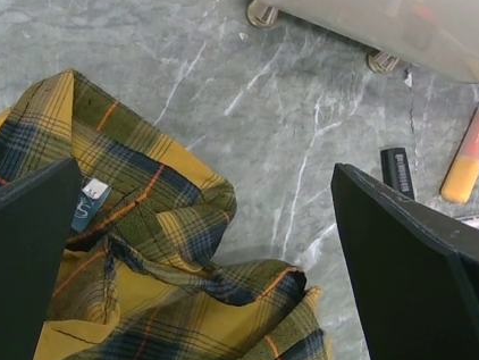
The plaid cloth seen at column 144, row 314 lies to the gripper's left.
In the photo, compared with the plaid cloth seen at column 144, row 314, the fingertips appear higher.
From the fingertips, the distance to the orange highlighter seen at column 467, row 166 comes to 35.6 cm.
